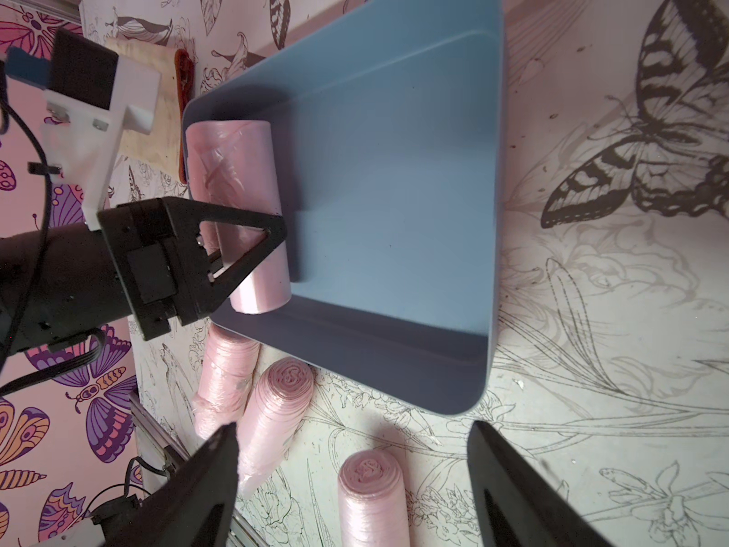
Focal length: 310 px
1. What's the along-axis gap between the gripper tips and the roll at <231, 166>? (Unit: m)
~0.170 m
2. Relative to the gripper, how far over to the left or right is the roll at <231, 166>? (Unit: m)
left by 0.092 m
3. Gripper frame: the roll at <231, 166>'s up/down offset from the tool axis? (Unit: m)
up by 0.049 m
